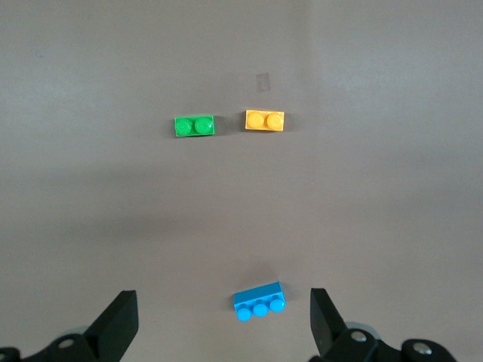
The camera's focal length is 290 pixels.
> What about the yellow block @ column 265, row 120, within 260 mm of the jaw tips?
No.
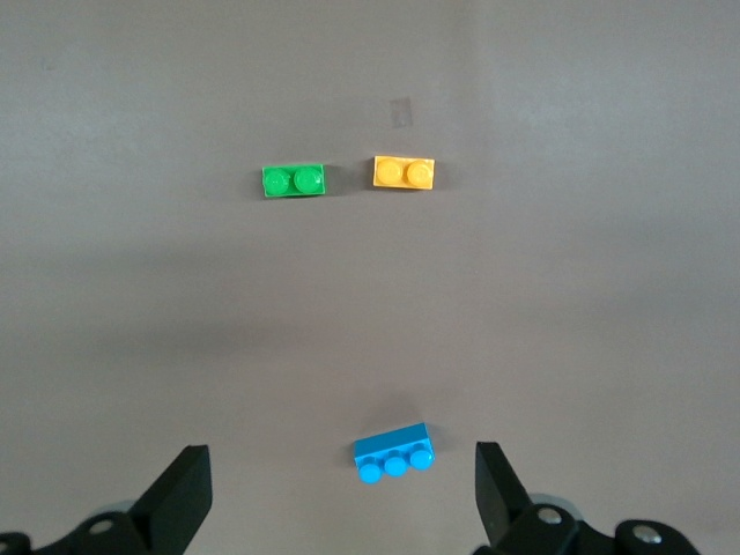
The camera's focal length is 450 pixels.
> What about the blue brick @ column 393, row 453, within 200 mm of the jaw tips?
No.
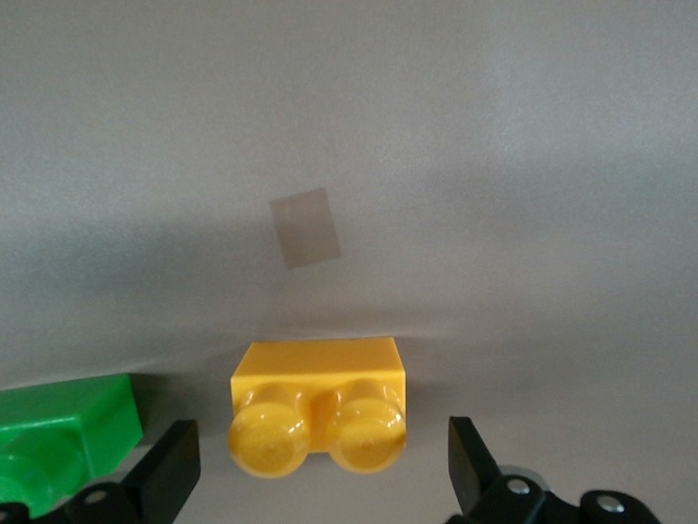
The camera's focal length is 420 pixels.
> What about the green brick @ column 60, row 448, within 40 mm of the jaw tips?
No.
